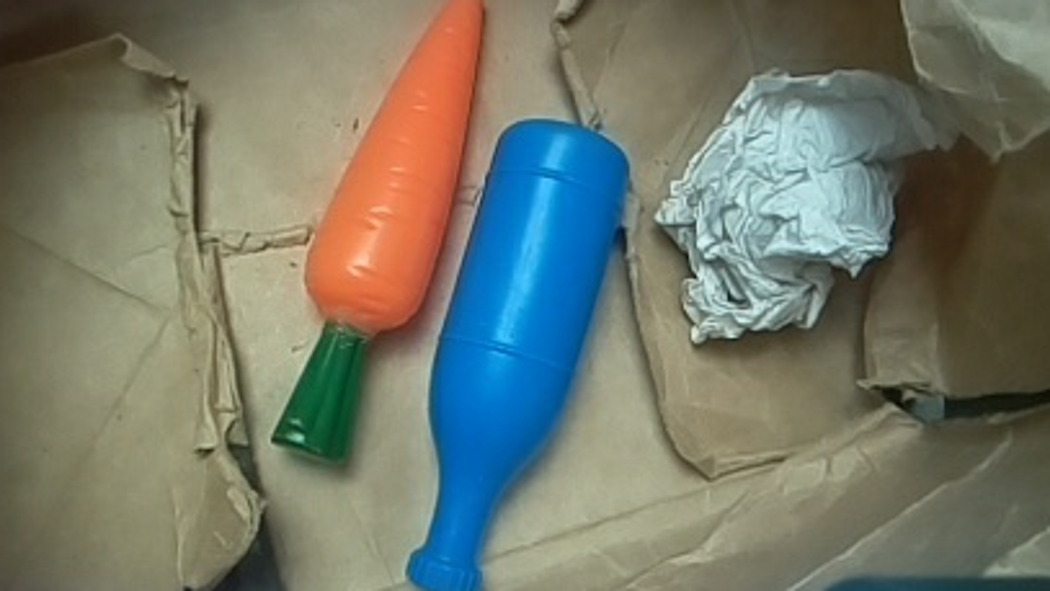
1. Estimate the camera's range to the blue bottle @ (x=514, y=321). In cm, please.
~19.0 centimetres.
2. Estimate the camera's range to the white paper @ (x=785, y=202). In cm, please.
~18.0 centimetres.
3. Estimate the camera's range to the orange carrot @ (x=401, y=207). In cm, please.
~20.0 centimetres.
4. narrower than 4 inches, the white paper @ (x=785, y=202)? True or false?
True.
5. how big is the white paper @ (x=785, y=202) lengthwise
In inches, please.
~2.8 inches.
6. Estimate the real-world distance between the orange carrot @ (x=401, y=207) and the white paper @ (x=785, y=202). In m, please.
~0.085 metres.
